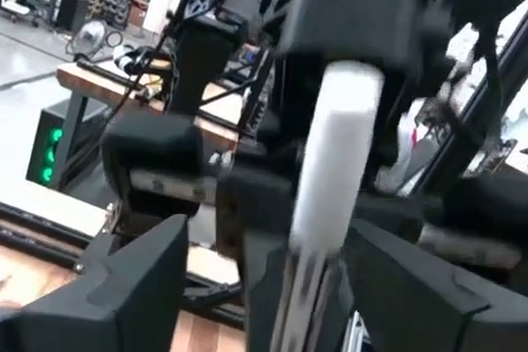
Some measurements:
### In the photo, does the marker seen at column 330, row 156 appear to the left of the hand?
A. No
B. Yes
A

